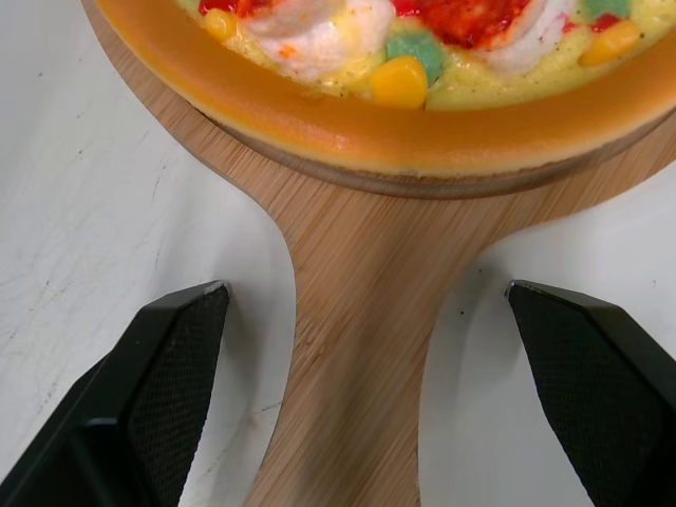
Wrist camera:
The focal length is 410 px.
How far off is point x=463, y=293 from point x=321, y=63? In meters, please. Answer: 0.061 m
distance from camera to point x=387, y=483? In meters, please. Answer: 0.092 m
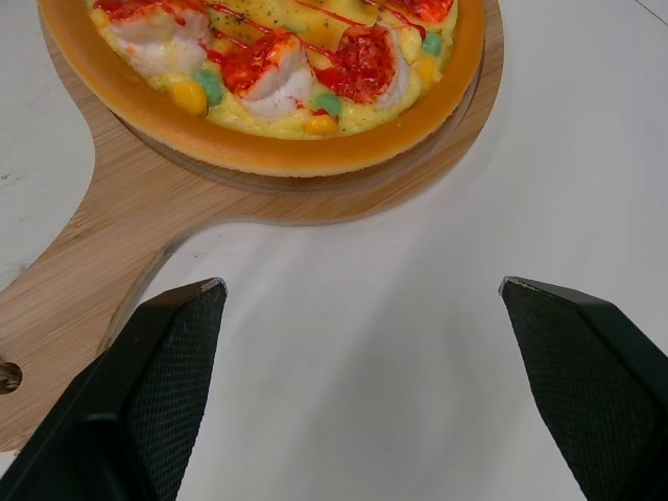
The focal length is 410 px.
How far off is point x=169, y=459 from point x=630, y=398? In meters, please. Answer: 0.074 m
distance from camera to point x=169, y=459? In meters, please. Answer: 0.068 m
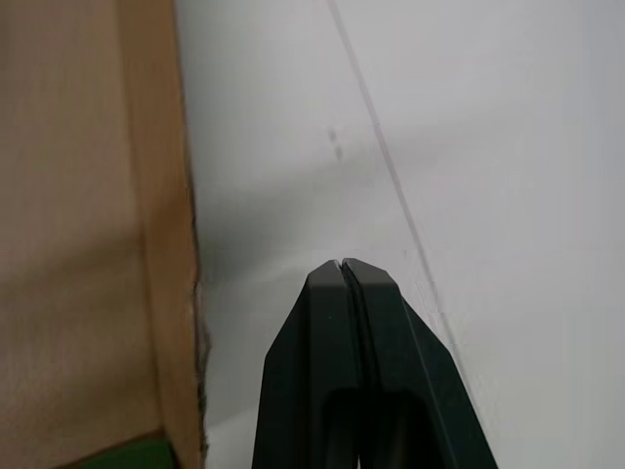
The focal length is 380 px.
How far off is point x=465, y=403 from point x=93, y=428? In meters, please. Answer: 0.106 m
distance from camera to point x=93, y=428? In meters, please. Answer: 0.110 m
